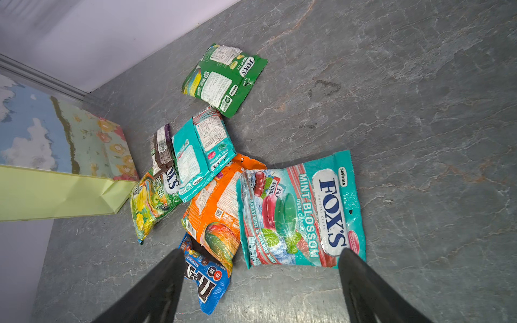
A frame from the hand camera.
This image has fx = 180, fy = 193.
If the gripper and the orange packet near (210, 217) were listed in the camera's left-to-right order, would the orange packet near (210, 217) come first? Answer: yes
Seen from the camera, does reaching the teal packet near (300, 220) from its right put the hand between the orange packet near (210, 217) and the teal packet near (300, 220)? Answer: no
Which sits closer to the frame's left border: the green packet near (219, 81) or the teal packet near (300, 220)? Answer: the green packet
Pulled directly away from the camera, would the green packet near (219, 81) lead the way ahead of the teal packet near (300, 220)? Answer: yes
